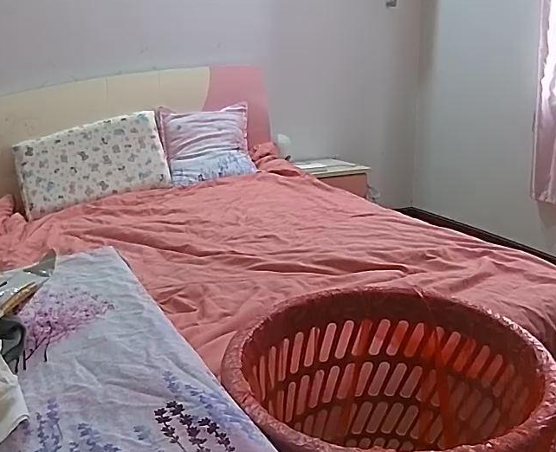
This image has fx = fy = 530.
Q1. Along the viewing direction, how far away is the point at (253, 249)?
A1. Seen from the camera, the point at (253, 249) lies at a depth of 5.0ft.

Q2. Along the viewing direction, how far away is the point at (268, 80)?
A2. Seen from the camera, the point at (268, 80) lies at a depth of 9.4ft.

Q3. Along the viewing direction, how far away is the point at (340, 442)?
A3. Seen from the camera, the point at (340, 442) lies at a depth of 1.8ft.

Q4. Along the viewing direction, how far away is the point at (513, 33)?
A4. Seen from the camera, the point at (513, 33) lies at a depth of 8.7ft.

